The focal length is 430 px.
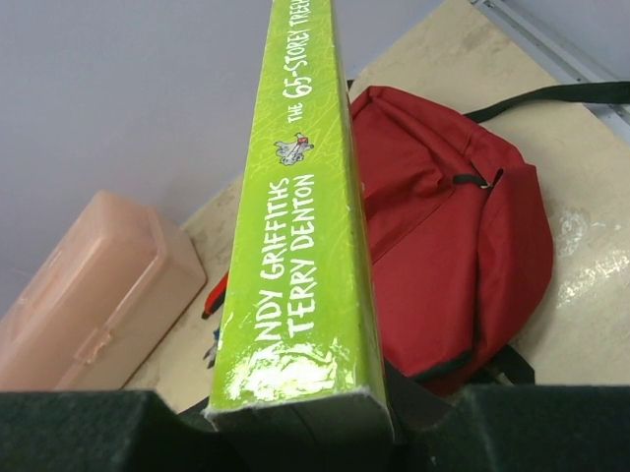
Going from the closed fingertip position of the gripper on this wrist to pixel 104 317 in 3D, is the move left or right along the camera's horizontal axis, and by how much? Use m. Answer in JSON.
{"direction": "left", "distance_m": 0.371}

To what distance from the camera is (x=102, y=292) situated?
0.734m

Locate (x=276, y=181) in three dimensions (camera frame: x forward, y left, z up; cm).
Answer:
(8.0, 0.7, 1.0)

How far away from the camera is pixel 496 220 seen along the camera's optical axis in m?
0.390

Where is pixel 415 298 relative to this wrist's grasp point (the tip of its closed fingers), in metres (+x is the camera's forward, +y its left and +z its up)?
(0.299, -0.103, -0.028)

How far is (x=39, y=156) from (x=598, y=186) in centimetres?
95.7

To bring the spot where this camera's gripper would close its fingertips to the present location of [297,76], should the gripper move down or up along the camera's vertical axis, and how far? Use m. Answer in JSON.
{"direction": "up", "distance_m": 0.077}

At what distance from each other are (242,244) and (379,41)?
820mm

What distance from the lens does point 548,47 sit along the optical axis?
576 mm

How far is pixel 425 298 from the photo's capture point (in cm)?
43.4

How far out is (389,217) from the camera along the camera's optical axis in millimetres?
518

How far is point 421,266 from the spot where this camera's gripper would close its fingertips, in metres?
0.336

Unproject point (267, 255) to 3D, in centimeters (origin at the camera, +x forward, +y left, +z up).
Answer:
(6.7, 0.7, -0.3)

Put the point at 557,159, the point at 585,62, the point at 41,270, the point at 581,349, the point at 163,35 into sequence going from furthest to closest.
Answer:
the point at 41,270
the point at 163,35
the point at 585,62
the point at 557,159
the point at 581,349

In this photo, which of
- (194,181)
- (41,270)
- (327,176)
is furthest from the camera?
(194,181)

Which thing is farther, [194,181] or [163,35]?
[194,181]

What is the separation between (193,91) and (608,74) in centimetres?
66.9

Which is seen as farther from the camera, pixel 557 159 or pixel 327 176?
pixel 557 159

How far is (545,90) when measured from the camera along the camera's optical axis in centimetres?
51.2

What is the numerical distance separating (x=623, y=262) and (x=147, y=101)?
2.612 ft

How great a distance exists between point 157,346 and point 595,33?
869mm

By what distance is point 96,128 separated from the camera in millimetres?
842

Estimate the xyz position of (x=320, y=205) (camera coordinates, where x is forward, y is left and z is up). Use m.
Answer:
(0.073, -0.001, 0.005)

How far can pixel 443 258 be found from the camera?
446 mm

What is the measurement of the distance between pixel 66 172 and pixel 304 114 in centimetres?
96.3

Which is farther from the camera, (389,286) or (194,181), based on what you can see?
(194,181)

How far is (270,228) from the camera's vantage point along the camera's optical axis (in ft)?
0.234
